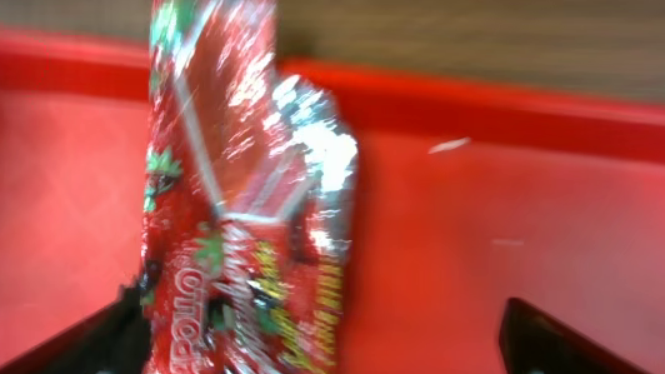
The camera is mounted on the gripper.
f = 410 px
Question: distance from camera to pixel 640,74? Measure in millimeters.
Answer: 145 mm

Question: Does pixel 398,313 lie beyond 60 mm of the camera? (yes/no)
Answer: yes

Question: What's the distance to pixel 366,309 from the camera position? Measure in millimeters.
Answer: 130 mm

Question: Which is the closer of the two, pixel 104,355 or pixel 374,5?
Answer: pixel 104,355

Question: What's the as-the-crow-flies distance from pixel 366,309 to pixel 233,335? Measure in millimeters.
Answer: 42 mm

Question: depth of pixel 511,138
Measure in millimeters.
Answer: 133 mm

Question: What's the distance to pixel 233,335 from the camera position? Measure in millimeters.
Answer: 114 mm

